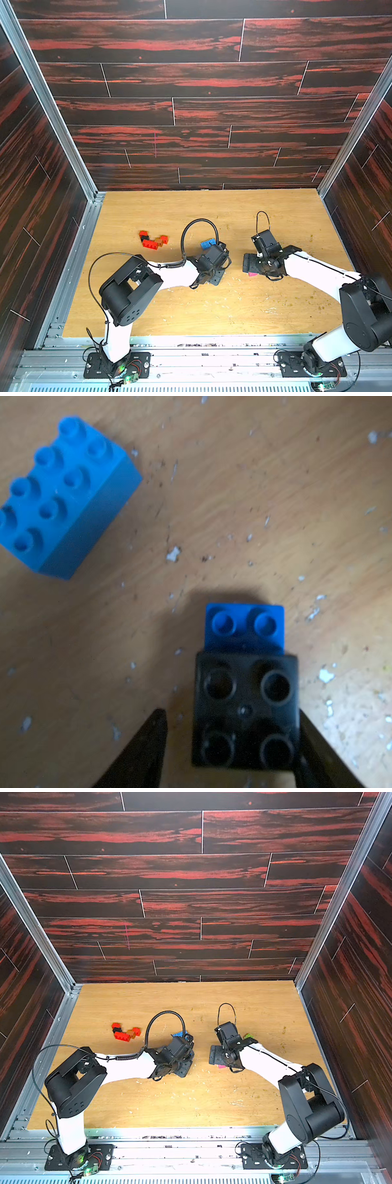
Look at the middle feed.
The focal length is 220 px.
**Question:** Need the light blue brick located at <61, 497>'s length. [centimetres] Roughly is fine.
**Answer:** 6

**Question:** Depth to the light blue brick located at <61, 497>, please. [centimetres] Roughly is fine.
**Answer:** 9

